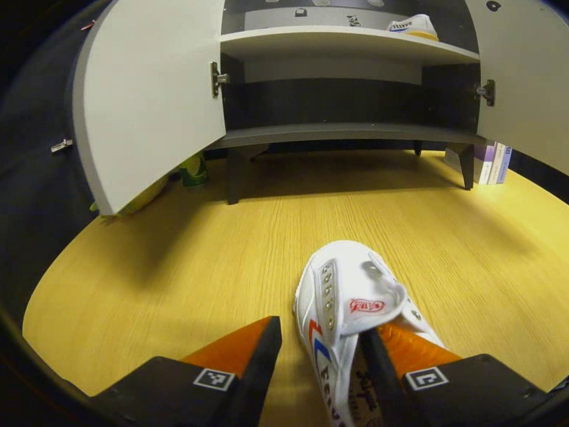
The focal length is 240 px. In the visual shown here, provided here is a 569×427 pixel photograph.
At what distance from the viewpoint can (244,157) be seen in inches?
14.35

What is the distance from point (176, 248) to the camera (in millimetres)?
300

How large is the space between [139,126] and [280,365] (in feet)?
0.772

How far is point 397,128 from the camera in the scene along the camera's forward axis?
0.319 metres

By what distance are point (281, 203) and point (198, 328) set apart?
25.7 centimetres

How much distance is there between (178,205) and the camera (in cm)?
41.7

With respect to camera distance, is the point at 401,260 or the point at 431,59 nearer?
the point at 401,260

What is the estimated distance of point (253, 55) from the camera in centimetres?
39.8

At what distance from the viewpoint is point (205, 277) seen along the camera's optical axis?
0.248m

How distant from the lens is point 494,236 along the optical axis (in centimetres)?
23.2

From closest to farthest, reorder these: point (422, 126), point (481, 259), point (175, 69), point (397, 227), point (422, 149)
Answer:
point (175, 69) < point (481, 259) < point (397, 227) < point (422, 126) < point (422, 149)

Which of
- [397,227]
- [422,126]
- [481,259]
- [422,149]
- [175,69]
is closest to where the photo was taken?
[175,69]

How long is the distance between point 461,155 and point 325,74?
402mm

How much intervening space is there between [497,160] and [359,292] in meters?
0.485

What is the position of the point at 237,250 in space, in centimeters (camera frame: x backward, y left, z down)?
(-28.7, 6.0, 5.3)

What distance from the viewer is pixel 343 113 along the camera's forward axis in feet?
1.797

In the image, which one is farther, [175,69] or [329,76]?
[329,76]

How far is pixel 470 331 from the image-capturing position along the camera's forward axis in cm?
13.2

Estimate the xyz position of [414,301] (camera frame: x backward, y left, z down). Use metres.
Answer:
(-0.182, -0.122, 0.099)

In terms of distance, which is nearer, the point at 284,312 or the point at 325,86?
the point at 284,312

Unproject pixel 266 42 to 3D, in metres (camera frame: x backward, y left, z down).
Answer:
(-0.298, 0.047, -0.337)

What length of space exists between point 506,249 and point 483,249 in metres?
0.045

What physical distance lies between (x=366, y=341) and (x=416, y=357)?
3.8 centimetres
